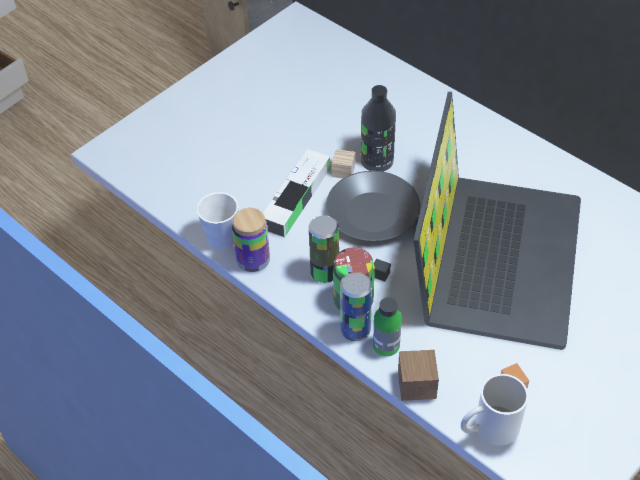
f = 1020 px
The z-distance from the camera to the cube at column 343, row 163 is 200 centimetres.
The z-distance from the camera to the cup at column 215, row 214 is 192 centimetres.
The z-distance from the camera to the bottle at column 378, row 131 is 195 centimetres.
The z-distance from the camera to the spot at pixel column 417, row 388 is 167 centimetres.
The z-distance from the camera to the spot at pixel column 209, row 143 is 210 centimetres.
The z-distance from the camera to the spot at pixel column 361, row 209 is 197 centimetres.
Comparing how far the spot at pixel column 393, row 207 and the spot at pixel column 493, row 427 are from the camera, the nearer is the spot at pixel column 493, row 427.
By my estimate, the spot at pixel column 525, row 395 is 160 centimetres from the camera.
